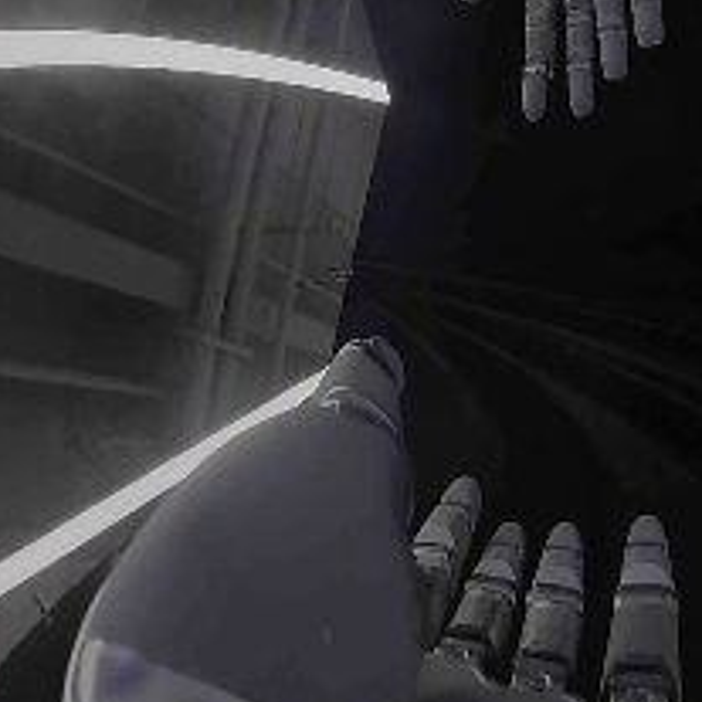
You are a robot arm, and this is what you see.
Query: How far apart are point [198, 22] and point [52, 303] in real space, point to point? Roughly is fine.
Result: 147 cm
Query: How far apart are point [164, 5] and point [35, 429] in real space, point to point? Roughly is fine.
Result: 189 cm
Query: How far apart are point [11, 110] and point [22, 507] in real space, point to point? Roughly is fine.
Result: 152 cm
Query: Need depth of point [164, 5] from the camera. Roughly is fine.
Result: 215 cm
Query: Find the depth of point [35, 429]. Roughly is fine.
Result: 198 cm
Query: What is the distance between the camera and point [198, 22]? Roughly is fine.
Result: 232 cm
